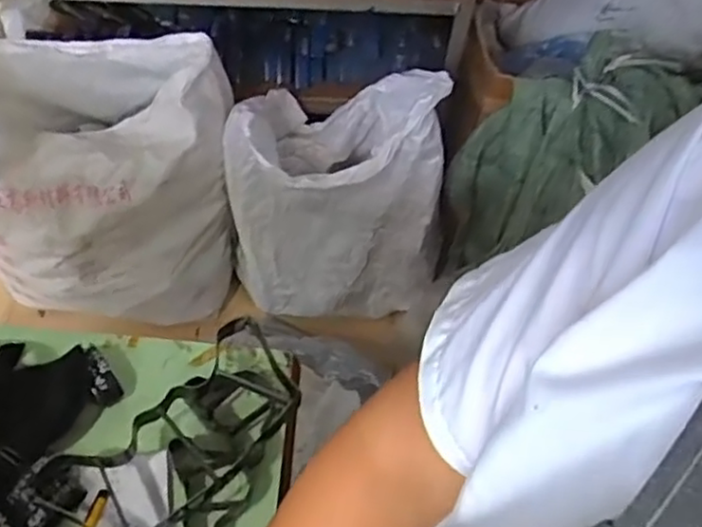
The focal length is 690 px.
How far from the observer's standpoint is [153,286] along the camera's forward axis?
1.676 m

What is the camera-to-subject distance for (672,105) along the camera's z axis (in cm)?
146.1

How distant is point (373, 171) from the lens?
60.93 inches

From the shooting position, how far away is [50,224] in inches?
56.35

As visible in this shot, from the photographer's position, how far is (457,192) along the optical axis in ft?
5.572

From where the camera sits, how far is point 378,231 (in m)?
1.763

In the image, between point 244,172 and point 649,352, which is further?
point 244,172

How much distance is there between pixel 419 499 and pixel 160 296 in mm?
1407

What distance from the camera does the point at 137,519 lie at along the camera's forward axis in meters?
0.752

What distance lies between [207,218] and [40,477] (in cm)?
95.1

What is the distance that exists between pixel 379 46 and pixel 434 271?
58.0 centimetres

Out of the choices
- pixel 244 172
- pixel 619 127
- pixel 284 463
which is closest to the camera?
pixel 284 463

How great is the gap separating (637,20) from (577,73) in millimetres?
260

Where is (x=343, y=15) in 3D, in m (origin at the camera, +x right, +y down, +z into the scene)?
(-0.018, -0.571, 1.606)

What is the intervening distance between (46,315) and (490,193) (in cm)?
117.6

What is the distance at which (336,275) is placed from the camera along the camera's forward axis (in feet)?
5.901

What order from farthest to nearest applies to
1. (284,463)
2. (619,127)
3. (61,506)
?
(619,127) > (284,463) > (61,506)

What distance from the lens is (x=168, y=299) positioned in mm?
1739

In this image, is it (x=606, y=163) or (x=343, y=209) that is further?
(x=343, y=209)

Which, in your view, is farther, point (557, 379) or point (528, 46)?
point (528, 46)

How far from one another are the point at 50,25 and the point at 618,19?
55.43 inches

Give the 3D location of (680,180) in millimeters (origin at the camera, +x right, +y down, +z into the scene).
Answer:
(106, -27, 239)

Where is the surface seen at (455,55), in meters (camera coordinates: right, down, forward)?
(0.290, -0.584, 1.996)
